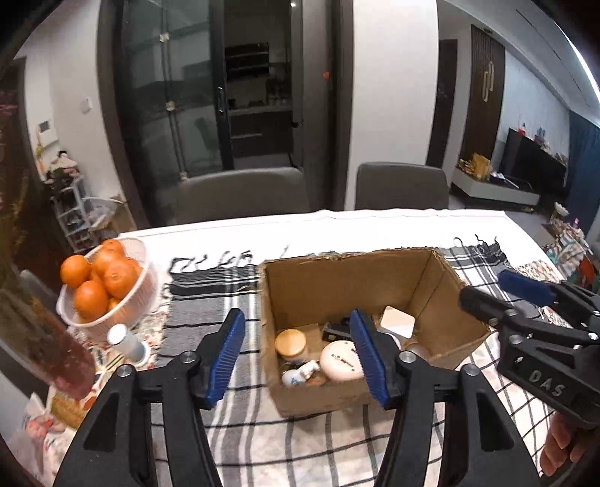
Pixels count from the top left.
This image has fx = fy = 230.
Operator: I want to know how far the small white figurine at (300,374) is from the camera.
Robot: 10.4 inches
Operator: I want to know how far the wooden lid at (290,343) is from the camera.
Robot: 11.3 inches
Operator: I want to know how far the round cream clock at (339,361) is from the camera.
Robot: 10.7 inches
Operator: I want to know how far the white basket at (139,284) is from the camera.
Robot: 13.0 inches
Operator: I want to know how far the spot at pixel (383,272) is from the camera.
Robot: 11.5 inches
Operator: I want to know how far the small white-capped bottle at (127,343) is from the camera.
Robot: 10.3 inches
